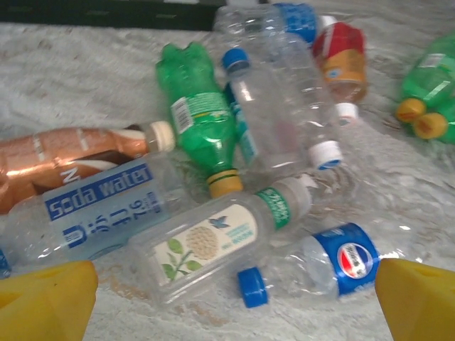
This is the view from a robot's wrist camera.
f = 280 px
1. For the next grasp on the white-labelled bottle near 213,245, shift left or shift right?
left
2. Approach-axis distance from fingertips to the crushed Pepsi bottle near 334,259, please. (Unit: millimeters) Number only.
99
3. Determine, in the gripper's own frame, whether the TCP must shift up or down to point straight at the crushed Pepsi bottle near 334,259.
down
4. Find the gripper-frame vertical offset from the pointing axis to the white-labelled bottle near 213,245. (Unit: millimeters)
down by 63
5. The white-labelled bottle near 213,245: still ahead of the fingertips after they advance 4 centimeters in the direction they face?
yep
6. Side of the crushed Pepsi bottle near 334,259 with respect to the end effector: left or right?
right
